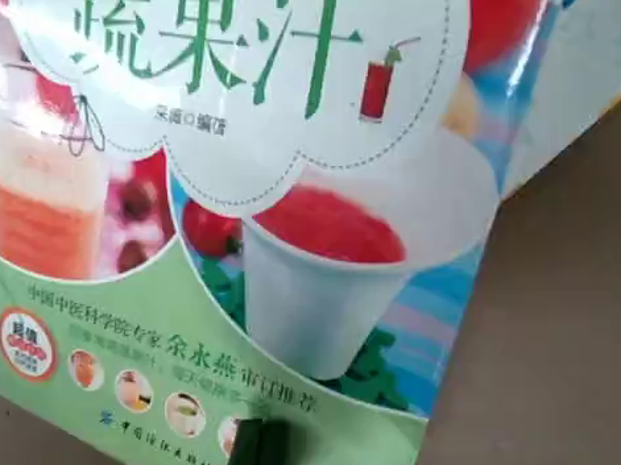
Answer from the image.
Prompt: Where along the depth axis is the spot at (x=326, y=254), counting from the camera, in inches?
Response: Seen from the camera, the spot at (x=326, y=254) lies at a depth of 5.2in.

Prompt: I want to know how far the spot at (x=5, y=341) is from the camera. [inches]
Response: In this image, the depth of the spot at (x=5, y=341) is roughly 7.2in.

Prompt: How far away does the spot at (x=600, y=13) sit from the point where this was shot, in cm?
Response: The spot at (x=600, y=13) is at a depth of 11.0cm.

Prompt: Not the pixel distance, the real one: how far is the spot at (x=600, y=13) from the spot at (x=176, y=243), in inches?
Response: Going straight from the spot at (x=600, y=13) to the spot at (x=176, y=243) covers 4.6in.

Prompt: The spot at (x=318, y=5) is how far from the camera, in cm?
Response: The depth of the spot at (x=318, y=5) is 12.2cm.

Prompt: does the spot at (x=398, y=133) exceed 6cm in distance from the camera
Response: Yep

